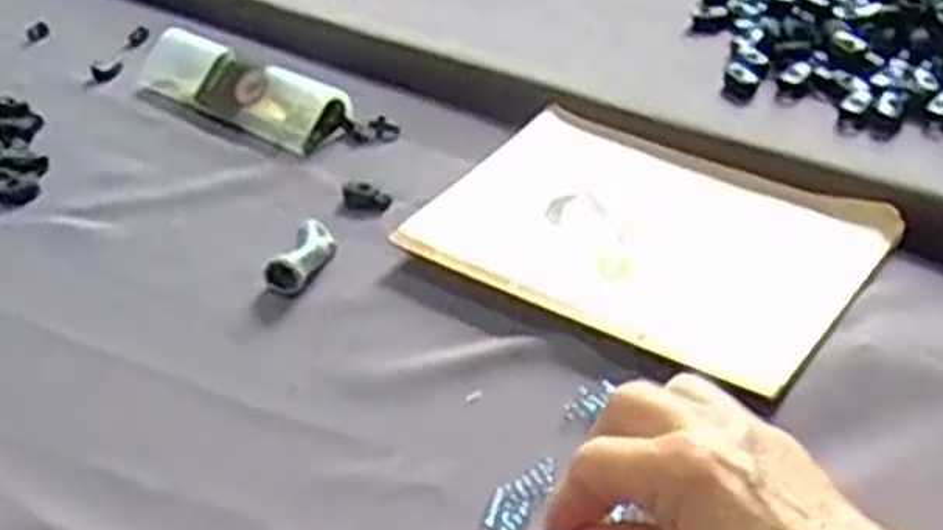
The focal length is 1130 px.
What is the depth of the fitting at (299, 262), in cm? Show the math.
Opposite edges: (328, 228), (271, 290)
Real size ≈ 4.1 cm
Size in the image = √((328 − 271)² + (290 − 228)²) = 84 px
Distance from the camera = focal length × real size ÷ size in the image = 1130 × 4.1 ÷ 84 = 55.2 cm
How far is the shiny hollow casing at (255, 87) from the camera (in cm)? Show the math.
Opposite edges: (147, 55), (339, 126)
Real size ≈ 12.5 cm
Size in the image = √((339 − 147)² + (126 − 55)²) = 205 px
Distance from the camera = focal length × real size ÷ size in the image = 1130 × 12.5 ÷ 205 = 68.9 cm
